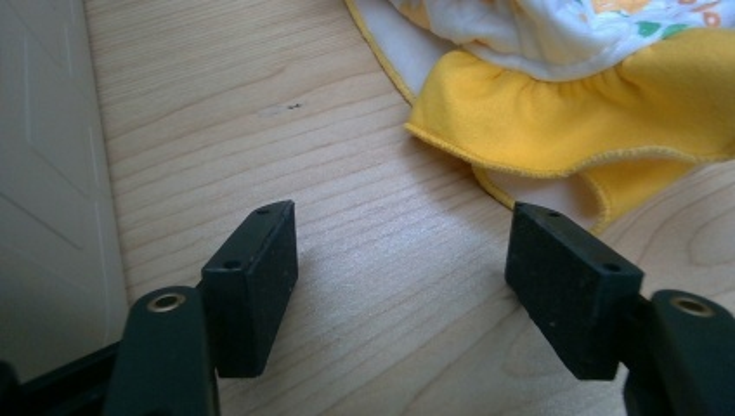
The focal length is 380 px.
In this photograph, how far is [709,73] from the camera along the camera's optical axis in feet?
0.277

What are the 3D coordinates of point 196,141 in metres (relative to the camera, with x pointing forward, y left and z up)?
(0.130, 0.059, 0.023)

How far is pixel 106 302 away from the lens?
8.7 centimetres

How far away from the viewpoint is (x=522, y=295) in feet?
0.306

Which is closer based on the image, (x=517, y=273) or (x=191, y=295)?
(x=191, y=295)

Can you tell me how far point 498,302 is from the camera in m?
0.104

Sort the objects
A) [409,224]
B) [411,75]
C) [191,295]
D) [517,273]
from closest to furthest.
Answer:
[191,295] → [517,273] → [409,224] → [411,75]

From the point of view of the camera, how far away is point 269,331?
0.240ft

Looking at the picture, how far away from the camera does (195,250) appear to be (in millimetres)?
110

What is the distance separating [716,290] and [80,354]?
15.8 centimetres

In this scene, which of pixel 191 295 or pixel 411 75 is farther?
pixel 411 75

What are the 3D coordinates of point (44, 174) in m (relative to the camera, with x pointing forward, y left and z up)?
(0.080, 0.069, 0.007)

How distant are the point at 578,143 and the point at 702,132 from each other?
2.7 cm

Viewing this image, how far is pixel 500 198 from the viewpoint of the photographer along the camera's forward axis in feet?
0.389

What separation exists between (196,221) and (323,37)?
0.307 ft

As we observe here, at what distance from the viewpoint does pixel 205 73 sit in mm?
147

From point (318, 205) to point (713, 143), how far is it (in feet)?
0.333

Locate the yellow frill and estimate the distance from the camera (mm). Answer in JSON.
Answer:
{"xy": [562, 111], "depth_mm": 112}
